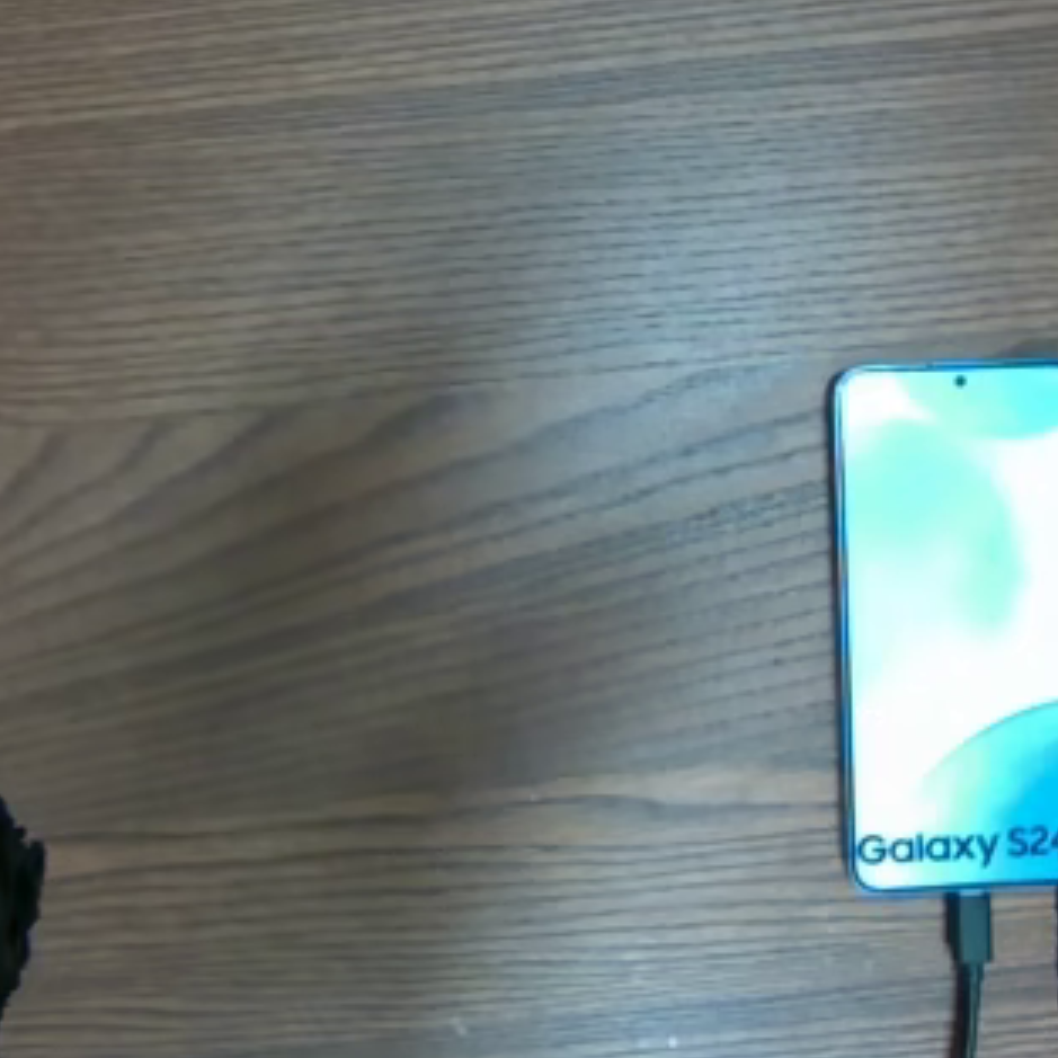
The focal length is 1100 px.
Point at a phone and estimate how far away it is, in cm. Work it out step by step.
Location: (958, 434)
Endpoints: (956, 363), (974, 886)
Span in pixels = sqrt((974 - 956)**2 + (886 - 363)**2) = 523 px
Real span ~ 15.7 cm
Depth = focal length * real span / span in pixels = 1100 * 15.7 / 523 = 33.0 cm
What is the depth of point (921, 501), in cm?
32.6
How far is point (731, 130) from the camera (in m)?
0.33
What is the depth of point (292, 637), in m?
0.33
